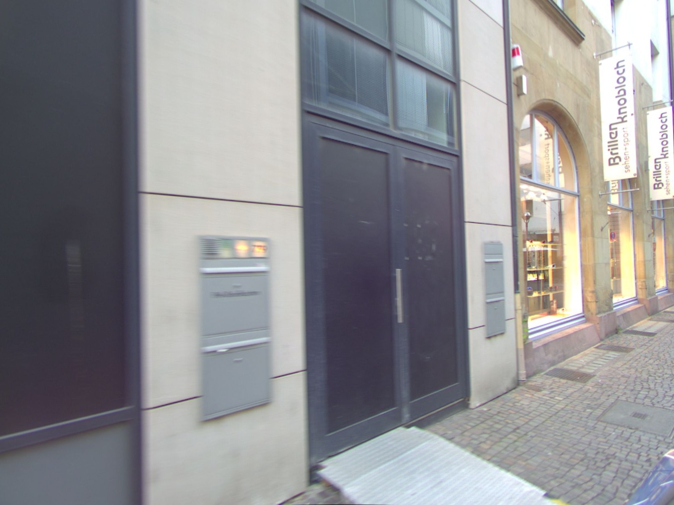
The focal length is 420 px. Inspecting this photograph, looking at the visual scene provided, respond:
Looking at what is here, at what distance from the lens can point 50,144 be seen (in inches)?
71.1

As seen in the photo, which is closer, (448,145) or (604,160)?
(448,145)

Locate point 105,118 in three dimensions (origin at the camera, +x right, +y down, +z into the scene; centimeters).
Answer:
(-109, -61, 198)

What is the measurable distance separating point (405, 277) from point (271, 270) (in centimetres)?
131

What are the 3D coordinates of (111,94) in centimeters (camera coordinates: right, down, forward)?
(-106, -71, 197)

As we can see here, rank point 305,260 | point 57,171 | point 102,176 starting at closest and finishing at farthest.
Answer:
point 57,171 → point 102,176 → point 305,260

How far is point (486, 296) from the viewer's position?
4.23 m

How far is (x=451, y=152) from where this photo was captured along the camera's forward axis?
13.0 ft

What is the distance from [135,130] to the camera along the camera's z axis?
6.60 feet

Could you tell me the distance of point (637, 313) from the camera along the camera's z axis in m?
8.92

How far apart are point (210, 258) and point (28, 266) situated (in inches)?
31.0

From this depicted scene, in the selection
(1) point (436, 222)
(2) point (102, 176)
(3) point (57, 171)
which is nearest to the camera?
(3) point (57, 171)

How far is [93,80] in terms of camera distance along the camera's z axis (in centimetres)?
192

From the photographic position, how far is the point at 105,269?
6.38 ft

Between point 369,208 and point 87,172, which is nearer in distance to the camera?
point 87,172

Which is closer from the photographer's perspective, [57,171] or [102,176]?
[57,171]

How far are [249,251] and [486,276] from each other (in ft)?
9.00

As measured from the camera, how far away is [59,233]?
71.7 inches

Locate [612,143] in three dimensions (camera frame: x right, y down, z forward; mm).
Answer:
(5005, -1896, 7490)

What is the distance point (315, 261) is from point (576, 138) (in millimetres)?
6368

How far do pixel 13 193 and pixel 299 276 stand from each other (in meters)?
1.48

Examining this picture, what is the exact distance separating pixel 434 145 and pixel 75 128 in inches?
112

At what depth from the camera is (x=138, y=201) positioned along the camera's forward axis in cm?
201
